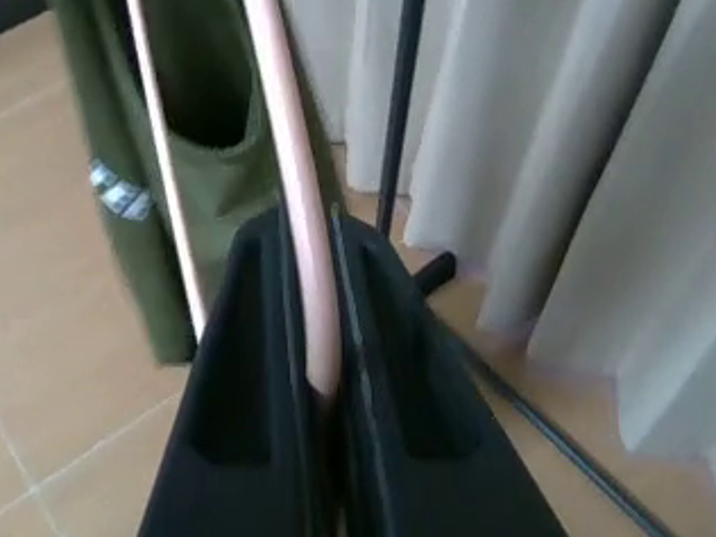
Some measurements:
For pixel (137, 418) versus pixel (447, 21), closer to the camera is pixel (447, 21).
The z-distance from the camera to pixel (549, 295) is 1.183 m.
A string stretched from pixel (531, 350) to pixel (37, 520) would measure 0.821 m.
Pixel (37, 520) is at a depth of 1.082 m.
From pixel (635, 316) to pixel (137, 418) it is 0.766 m.
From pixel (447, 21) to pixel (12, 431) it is 0.923 m.
